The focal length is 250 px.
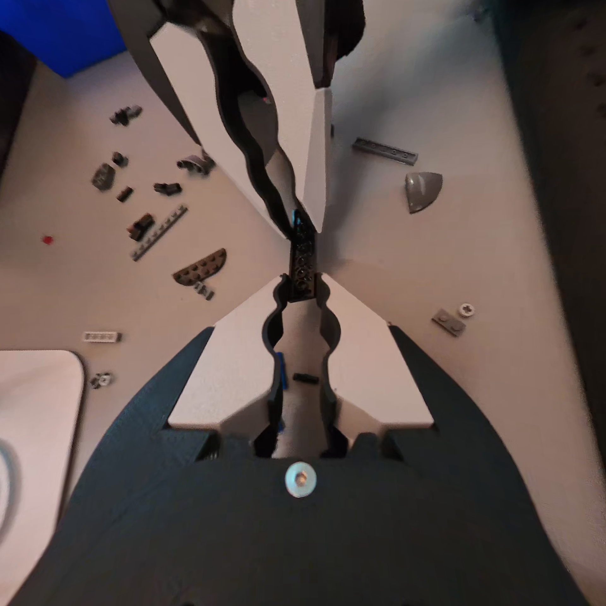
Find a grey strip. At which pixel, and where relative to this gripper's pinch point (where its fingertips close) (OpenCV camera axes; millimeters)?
[385, 151], offset (60, -94, 32)

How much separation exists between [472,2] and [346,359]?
30.5 cm

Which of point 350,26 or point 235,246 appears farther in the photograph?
point 235,246

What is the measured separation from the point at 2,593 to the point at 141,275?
0.774 ft

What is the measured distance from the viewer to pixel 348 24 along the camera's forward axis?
4.35 inches

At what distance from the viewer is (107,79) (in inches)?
11.37

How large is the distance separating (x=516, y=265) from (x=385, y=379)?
135 millimetres

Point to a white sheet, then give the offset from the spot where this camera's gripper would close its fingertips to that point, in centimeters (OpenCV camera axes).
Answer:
[36,426], offset (-20.9, 11.2, 4.8)

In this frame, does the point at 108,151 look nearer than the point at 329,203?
No

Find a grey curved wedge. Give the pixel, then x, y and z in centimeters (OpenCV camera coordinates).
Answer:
(423,190), at (8.0, -7.5, 16.9)

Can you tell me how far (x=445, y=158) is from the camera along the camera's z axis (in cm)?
17.6

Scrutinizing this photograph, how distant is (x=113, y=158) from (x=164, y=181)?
0.195 feet

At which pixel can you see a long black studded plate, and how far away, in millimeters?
(303, 262), 145 millimeters

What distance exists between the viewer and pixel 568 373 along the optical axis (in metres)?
0.132

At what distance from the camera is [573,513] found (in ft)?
0.392

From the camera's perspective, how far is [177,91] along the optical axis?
118 mm

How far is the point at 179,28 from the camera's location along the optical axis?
0.102 m

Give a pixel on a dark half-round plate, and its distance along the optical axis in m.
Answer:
(201, 267), 0.199 m

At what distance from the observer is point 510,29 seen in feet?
0.573

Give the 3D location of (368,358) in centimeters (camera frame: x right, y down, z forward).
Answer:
(2.1, 1.8, 8.1)

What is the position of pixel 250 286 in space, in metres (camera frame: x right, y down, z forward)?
(-0.039, -0.012, 0.188)

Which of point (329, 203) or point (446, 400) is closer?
point (446, 400)

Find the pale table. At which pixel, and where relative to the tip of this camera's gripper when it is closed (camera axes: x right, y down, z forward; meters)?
(377,262), offset (0.050, -0.012, 0.018)
